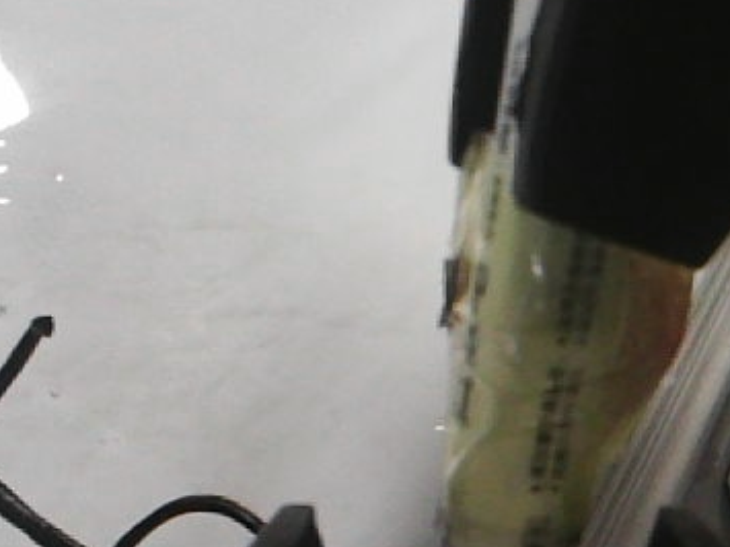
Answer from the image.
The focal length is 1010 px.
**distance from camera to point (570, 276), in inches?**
4.0

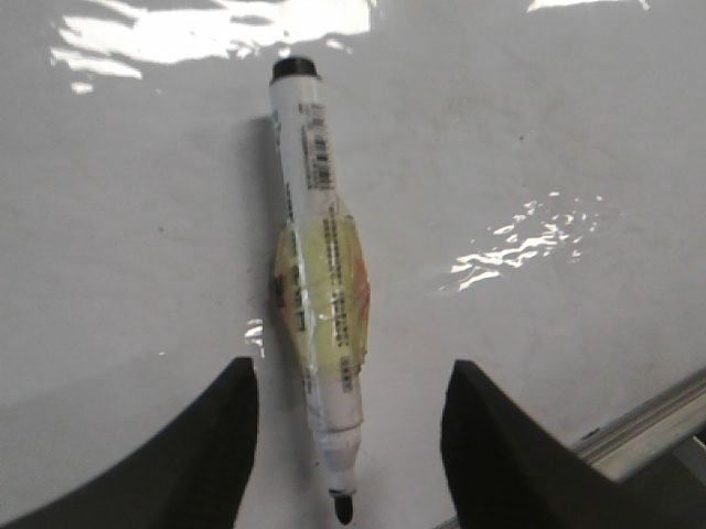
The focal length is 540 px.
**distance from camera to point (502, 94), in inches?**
8.2

